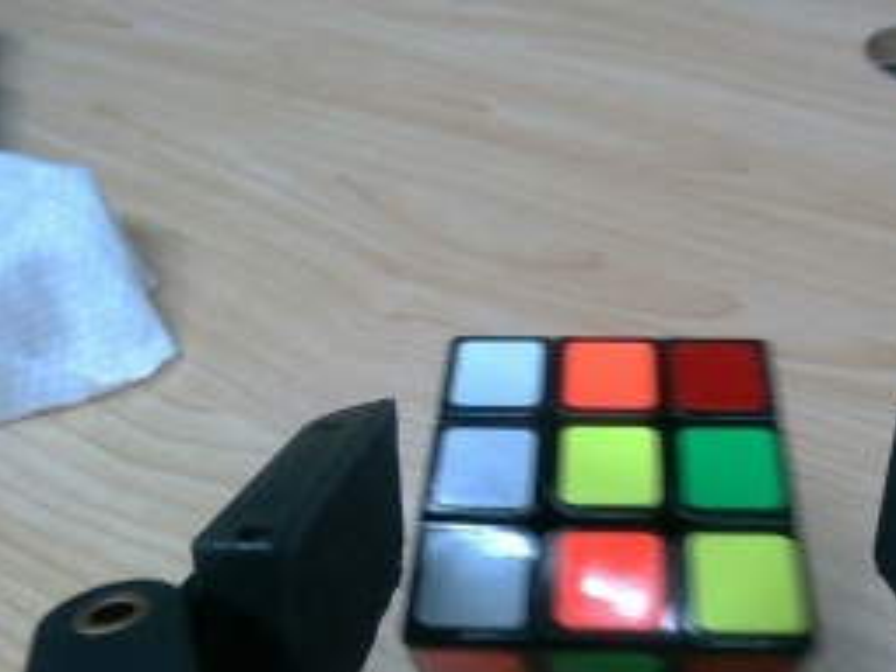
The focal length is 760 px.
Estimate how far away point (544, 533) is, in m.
0.088
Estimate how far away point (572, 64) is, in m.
0.299
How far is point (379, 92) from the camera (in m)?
0.290
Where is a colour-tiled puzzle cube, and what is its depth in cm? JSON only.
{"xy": [614, 474], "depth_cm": 9.3}
